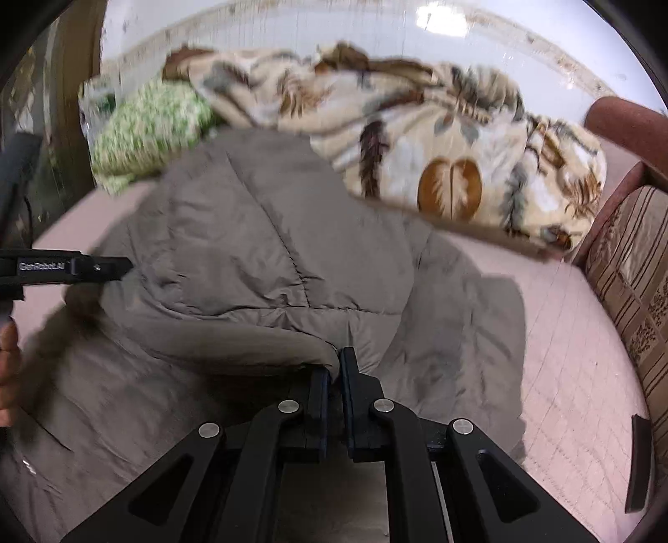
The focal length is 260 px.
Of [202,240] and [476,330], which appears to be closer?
[202,240]

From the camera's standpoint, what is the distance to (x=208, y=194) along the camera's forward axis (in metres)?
0.158

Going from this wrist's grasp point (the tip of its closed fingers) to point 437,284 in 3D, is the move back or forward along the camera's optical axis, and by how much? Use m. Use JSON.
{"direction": "forward", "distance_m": 0.085}

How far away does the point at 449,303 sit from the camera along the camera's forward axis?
20.1cm

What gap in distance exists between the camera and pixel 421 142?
367 mm

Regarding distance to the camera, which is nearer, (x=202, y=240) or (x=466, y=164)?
(x=202, y=240)

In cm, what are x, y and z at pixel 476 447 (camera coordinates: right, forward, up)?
(4.3, 5.5, -4.7)

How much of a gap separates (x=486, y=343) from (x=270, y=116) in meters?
0.464

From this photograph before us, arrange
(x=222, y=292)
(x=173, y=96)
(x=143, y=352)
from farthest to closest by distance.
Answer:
1. (x=173, y=96)
2. (x=143, y=352)
3. (x=222, y=292)

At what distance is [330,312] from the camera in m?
0.143

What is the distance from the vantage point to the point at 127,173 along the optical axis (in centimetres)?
46.8

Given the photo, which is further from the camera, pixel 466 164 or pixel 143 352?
pixel 466 164

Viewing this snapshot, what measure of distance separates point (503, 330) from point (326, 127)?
1.325 feet

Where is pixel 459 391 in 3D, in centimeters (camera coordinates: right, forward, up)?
(8.6, 14.6, -6.9)

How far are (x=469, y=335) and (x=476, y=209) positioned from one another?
0.903ft

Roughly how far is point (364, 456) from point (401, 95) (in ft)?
1.670

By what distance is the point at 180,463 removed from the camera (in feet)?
0.162

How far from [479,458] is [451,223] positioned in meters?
0.417

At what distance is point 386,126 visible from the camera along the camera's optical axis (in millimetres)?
370

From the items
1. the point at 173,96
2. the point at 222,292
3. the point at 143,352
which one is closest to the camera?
the point at 222,292

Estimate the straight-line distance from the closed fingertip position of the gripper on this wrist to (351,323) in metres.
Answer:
0.026

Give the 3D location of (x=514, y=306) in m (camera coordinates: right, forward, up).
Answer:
(0.177, 0.200, -0.018)

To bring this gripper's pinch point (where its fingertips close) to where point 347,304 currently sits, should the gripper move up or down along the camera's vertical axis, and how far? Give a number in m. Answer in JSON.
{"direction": "up", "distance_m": 0.027}

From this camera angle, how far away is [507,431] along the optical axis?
128 mm

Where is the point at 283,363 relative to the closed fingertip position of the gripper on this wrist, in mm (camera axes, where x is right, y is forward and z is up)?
(-23, -13, 1)

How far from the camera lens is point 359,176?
414mm

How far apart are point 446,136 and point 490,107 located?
0.240 m
